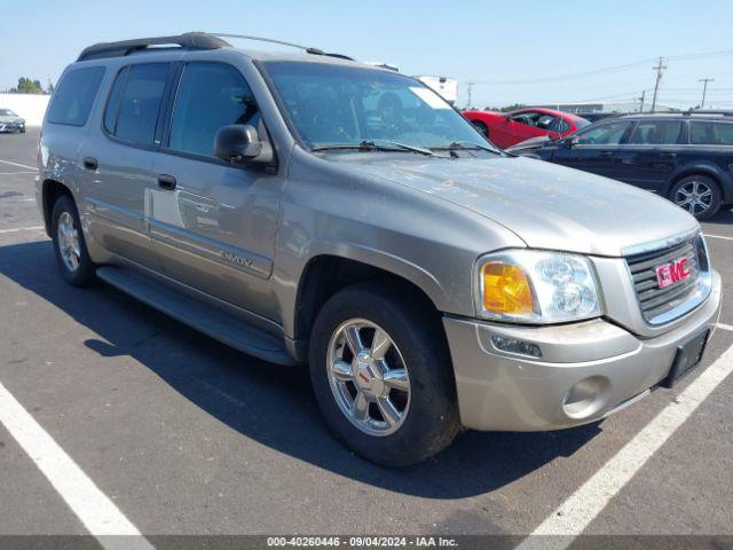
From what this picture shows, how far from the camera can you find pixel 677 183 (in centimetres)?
952

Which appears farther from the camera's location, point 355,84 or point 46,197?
point 46,197

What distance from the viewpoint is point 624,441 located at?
316 cm

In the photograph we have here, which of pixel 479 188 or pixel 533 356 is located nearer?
pixel 533 356

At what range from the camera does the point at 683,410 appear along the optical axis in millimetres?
3486

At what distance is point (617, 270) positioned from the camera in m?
2.47

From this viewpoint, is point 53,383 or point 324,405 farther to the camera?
point 53,383

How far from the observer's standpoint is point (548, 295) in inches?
93.3

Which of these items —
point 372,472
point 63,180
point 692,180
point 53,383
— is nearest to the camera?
point 372,472

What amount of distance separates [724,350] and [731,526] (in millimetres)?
2182

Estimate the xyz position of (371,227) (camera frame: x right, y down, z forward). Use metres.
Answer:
(0.02, -0.21, 2.69)

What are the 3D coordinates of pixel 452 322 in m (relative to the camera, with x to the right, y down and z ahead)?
(0.34, 0.19, 2.45)

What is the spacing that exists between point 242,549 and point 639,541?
5.03 ft

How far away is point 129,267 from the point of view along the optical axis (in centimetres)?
468

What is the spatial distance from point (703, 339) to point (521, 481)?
1.09 m

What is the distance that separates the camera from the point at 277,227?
312 cm

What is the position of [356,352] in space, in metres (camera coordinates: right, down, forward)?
(-0.05, 0.36, 2.90)

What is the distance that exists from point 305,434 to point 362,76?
224cm

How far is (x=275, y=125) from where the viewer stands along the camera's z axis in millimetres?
3229

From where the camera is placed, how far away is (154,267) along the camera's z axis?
4.30 meters

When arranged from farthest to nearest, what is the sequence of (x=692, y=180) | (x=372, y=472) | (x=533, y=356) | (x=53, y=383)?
(x=692, y=180) > (x=53, y=383) > (x=372, y=472) > (x=533, y=356)

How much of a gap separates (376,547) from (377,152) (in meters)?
1.94

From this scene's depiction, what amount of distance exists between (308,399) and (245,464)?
0.74 metres
